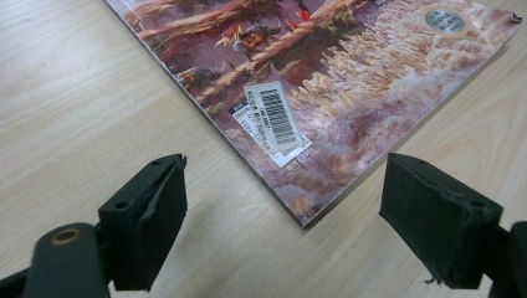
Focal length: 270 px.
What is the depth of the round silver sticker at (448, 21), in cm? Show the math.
Real size ~ 2.4 cm
Endpoints: (426, 21), (462, 21)
Size in pixels = 462 - 426 = 36 px
Distance = focal length * real size / size in pixels = 270 * 2.4 / 36 = 18.0 cm
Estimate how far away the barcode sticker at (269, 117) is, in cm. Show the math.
Real size ~ 1.9 cm
Endpoints: (253, 122), (290, 112)
Size in pixels = sqrt((290 - 253)**2 + (122 - 112)**2) = 38 px
Distance = focal length * real size / size in pixels = 270 * 1.9 / 38 = 13.5 cm
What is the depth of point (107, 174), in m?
0.121
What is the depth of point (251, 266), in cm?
10.6
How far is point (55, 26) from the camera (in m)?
0.164
